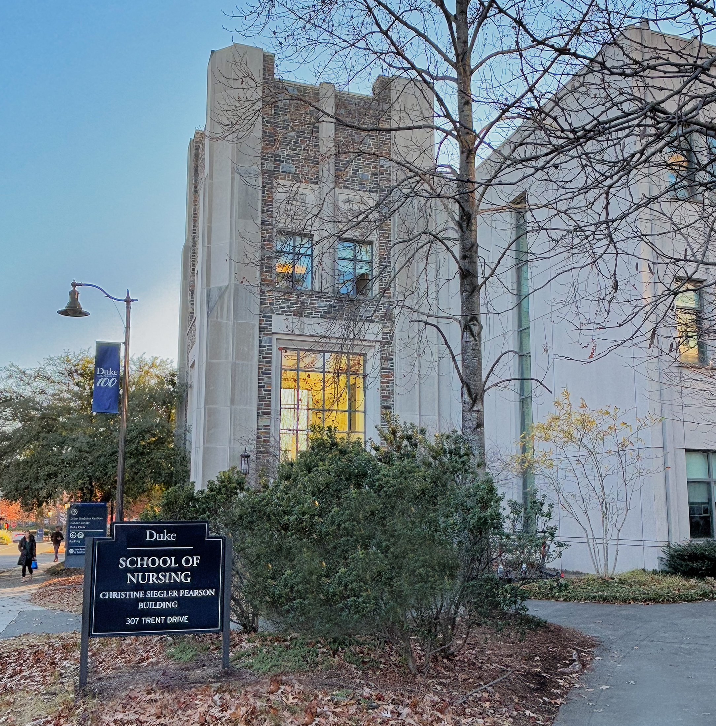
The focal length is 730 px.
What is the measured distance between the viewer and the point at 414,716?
564cm

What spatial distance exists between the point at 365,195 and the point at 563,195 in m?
15.3

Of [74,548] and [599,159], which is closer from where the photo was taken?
[599,159]

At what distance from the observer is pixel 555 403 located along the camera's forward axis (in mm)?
15977

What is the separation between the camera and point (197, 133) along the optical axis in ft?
91.4

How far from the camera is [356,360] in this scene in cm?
1628

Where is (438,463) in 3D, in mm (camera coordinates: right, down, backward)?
(815, 1016, -7344)

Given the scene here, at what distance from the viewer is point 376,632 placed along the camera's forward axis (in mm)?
6535

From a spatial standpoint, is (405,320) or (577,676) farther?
(405,320)

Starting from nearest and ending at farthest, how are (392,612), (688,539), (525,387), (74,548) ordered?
(392,612) < (688,539) < (525,387) < (74,548)

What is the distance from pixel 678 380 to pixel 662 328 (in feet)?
4.74

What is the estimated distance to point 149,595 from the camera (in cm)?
699

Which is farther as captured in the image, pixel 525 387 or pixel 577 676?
pixel 525 387

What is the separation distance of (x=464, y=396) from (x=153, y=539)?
169 inches

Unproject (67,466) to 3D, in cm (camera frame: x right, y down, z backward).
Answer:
(-1014, 360, -2538)

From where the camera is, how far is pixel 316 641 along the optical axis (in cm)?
759

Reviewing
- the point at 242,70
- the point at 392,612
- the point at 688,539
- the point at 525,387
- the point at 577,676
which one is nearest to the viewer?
the point at 392,612

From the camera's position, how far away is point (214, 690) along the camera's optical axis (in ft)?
20.6

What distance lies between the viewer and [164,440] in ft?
85.5

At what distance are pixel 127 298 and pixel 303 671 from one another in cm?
1659

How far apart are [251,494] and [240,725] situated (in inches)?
125

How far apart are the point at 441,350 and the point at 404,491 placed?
15.9m

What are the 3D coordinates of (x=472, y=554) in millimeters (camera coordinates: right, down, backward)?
(1031, 1718, -6539)
